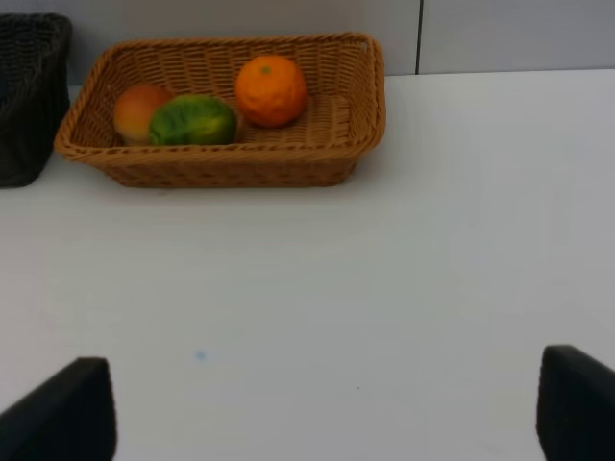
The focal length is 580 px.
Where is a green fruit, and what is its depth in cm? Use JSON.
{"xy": [193, 119], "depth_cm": 52.6}
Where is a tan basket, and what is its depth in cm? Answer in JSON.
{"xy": [317, 151], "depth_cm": 48.7}
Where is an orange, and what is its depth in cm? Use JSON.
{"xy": [270, 86], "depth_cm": 55.9}
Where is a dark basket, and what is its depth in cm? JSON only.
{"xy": [35, 40], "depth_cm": 60.0}
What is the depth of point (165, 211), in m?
0.542
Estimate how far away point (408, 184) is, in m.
0.543
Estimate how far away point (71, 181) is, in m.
0.578
